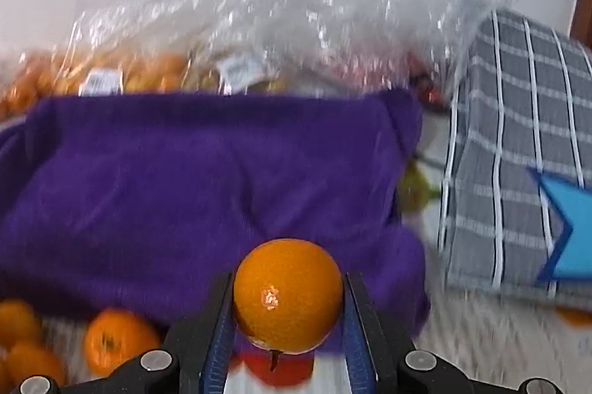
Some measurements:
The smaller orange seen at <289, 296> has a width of 3.0 centimetres.
